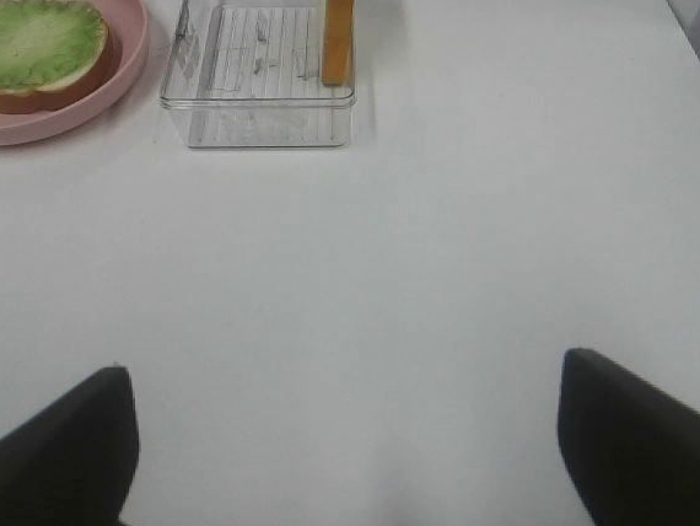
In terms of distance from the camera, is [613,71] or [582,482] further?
[613,71]

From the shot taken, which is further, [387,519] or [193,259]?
[193,259]

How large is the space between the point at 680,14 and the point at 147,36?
1.508 feet

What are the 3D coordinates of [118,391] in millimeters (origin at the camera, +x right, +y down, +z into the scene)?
(-42, 23, 112)

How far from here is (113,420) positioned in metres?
0.11

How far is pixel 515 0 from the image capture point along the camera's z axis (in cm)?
54.8

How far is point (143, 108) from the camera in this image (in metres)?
0.47

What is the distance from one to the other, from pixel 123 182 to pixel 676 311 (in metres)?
0.37

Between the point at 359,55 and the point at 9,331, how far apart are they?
33.0cm

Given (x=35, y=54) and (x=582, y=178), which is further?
(x=35, y=54)

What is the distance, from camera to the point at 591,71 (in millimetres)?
495

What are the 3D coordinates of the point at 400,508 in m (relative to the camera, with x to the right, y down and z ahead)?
(0.025, 0.122, 0.313)

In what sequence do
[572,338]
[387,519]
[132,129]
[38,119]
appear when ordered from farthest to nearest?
[132,129]
[38,119]
[572,338]
[387,519]

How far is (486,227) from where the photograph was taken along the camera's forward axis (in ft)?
1.34

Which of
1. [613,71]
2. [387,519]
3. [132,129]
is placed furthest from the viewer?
[613,71]

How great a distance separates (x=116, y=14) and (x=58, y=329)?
300 mm

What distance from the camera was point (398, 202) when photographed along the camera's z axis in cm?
42.1

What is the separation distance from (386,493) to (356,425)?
37mm

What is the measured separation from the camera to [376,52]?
1.671 feet

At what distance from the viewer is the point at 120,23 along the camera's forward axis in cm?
51.7

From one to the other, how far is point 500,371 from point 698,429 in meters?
0.27

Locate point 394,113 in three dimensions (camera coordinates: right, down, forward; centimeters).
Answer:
(3.4, -11.5, 46.9)

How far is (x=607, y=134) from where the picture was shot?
456mm
